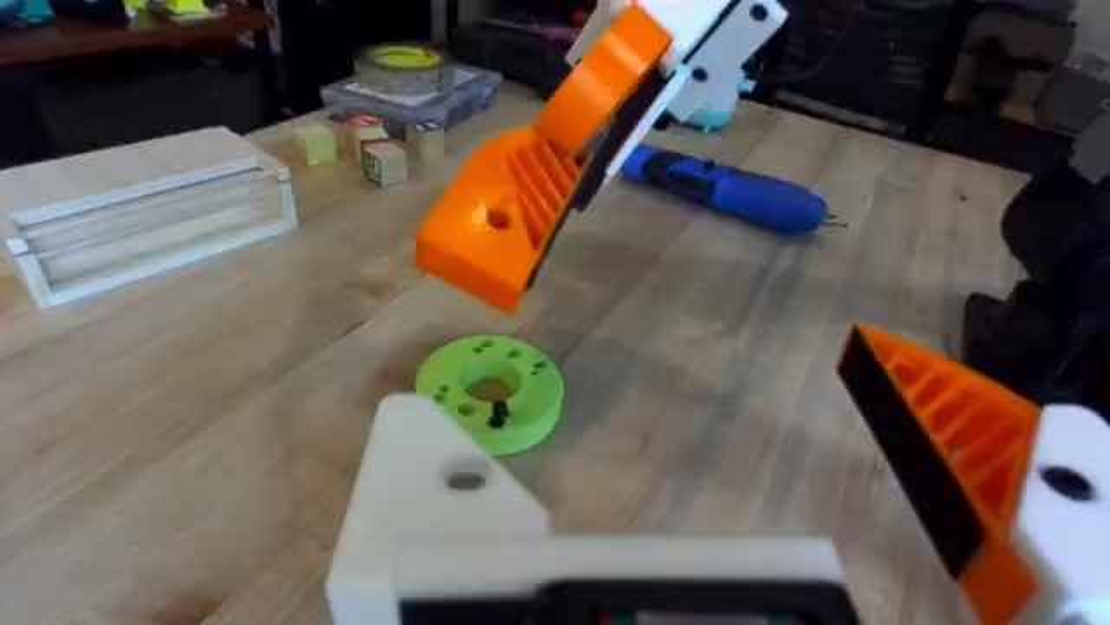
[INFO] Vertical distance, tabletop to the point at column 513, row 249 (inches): 6.7
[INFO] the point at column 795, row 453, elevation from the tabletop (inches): 0.0
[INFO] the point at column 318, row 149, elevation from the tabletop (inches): 0.6
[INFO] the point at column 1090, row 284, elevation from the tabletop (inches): 4.2
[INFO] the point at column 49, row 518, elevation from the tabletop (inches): 0.0
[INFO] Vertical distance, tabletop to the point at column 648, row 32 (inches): 9.0
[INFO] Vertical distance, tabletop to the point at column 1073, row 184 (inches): 5.9
